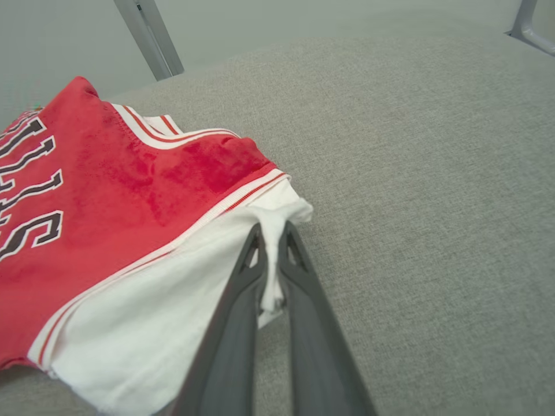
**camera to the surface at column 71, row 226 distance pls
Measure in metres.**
Its depth is about 0.178 m.

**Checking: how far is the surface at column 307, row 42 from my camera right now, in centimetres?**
Maybe 34.5 cm.

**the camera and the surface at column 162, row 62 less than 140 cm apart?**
Yes

